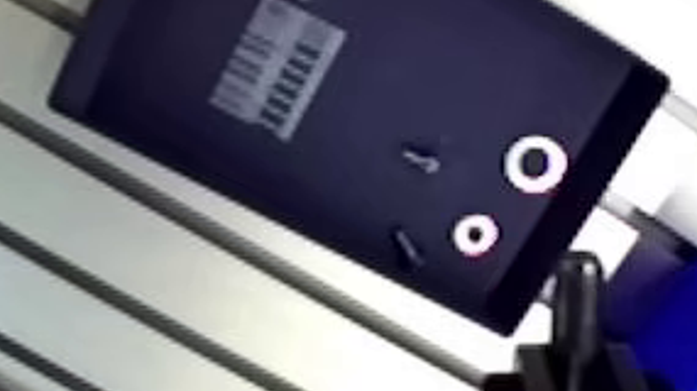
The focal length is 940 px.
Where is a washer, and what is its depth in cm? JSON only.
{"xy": [539, 184], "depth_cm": 38.1}
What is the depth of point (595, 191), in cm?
36.4
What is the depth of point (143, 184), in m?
0.39
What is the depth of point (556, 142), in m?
0.38
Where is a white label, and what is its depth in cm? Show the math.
Pixel: (289, 42)
Opposite edges: (249, 123), (304, 12)
Size in pixels = √((304 − 249)² + (123 − 12)²) = 124 px
Actual size ≈ 5.0 cm
Depth = focal length × actual size ÷ size in pixels = 940 × 5.0 ÷ 124 = 37.9 cm
